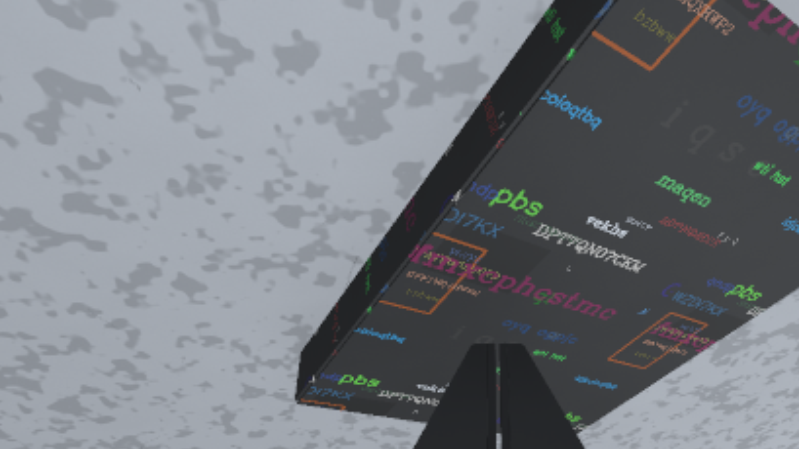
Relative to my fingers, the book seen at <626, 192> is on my right.
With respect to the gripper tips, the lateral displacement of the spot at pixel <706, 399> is 10.7 cm right.
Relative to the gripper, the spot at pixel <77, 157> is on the left.
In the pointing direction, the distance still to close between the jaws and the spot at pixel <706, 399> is 7.7 cm.
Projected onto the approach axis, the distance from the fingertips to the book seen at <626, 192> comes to 1.1 cm.
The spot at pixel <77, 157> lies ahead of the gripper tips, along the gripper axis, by 1.0 cm.
